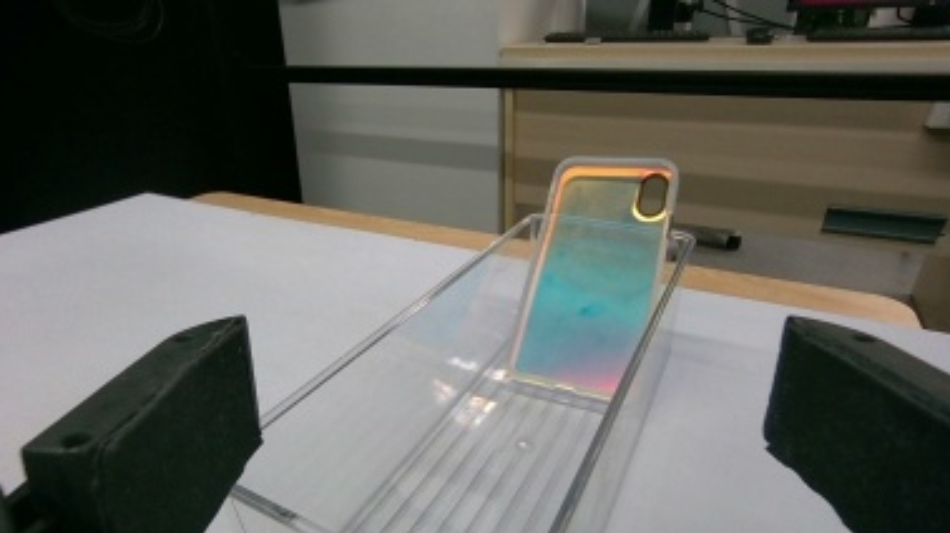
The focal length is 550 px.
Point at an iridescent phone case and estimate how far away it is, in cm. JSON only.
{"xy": [596, 267], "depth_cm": 31.8}
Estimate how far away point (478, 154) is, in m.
1.576
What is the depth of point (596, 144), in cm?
143.4
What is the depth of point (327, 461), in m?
0.210
